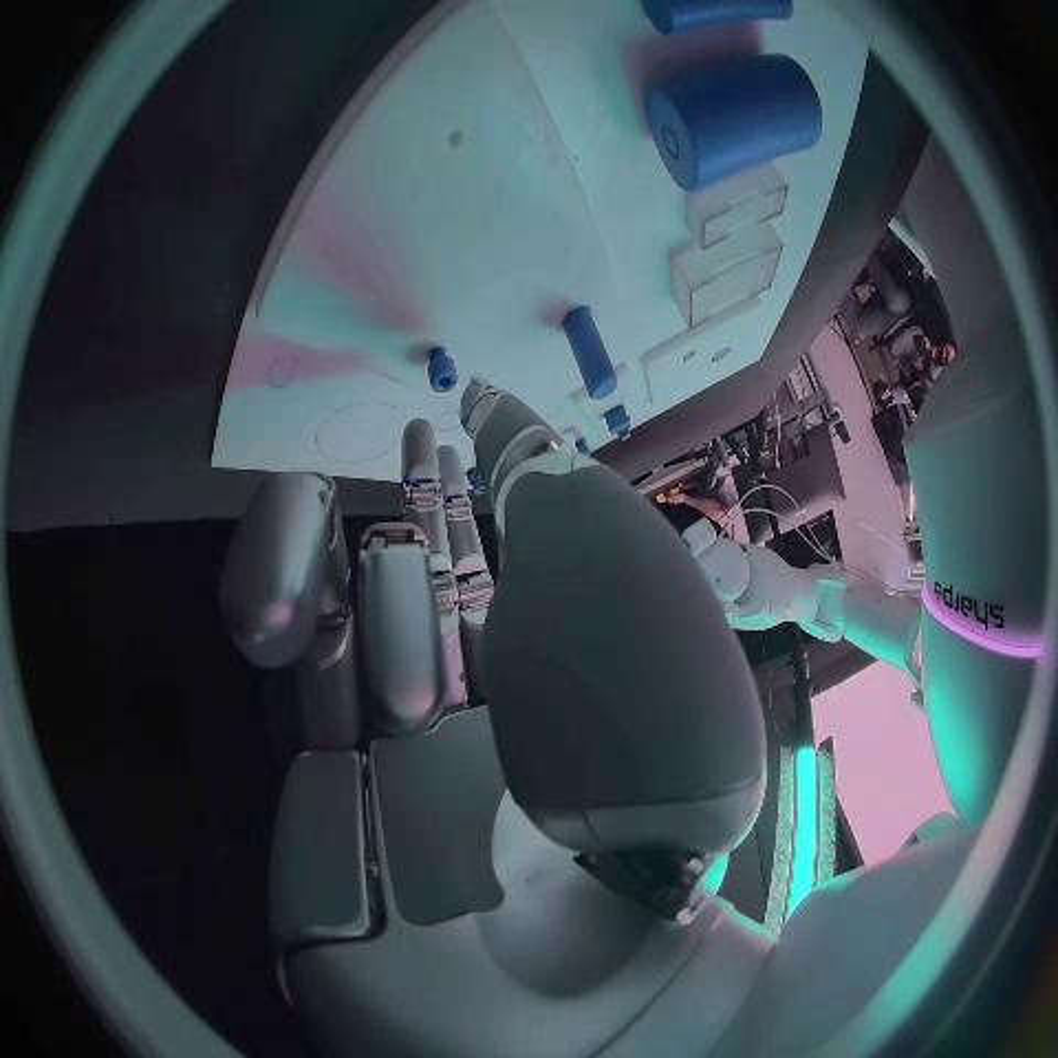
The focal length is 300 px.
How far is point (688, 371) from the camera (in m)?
0.26
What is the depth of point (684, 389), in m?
0.30
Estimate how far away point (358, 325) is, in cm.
10.5
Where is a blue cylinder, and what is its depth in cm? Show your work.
Position in the image: (600, 380)
Edges: (574, 309), (606, 395)
Size in the image = √((606 − 574)² + (395 − 309)²) = 92 px
Real size ≈ 4.1 cm
Distance from the camera = focal length × real size ÷ size in the image = 300 × 4.1 ÷ 92 = 13.4 cm
